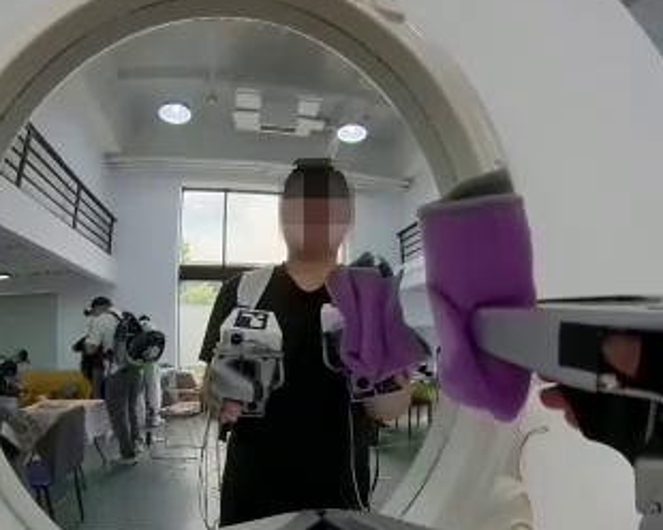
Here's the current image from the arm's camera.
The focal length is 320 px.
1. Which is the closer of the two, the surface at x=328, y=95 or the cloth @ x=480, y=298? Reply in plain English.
The cloth @ x=480, y=298 is closest.
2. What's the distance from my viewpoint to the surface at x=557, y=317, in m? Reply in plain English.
Depth: 0.1 metres.
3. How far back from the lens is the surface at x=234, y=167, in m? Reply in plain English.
Roughly 5.8 metres.
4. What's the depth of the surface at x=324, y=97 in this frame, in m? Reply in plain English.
Roughly 5.0 metres from the viewpoint.
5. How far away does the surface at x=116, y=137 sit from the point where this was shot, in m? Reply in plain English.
The depth is 5.1 metres.
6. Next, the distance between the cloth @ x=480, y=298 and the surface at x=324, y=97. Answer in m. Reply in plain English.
approx 5.6 metres
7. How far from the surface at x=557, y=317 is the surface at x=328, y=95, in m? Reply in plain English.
roughly 5.6 metres
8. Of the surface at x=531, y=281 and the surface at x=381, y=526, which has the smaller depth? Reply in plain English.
Pretty sure it's the surface at x=381, y=526.
